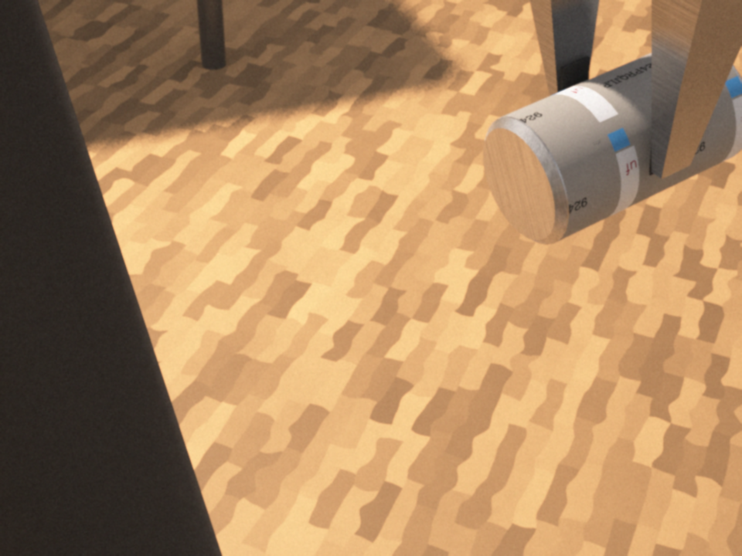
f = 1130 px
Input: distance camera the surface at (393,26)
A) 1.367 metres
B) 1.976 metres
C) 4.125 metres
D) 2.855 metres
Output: A)
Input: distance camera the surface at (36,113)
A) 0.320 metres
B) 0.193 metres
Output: B)
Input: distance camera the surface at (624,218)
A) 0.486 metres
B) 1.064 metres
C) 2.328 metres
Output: B)
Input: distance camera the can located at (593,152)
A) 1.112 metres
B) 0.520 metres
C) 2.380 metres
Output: B)
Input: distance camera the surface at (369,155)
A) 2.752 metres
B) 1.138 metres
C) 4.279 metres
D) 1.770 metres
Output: B)
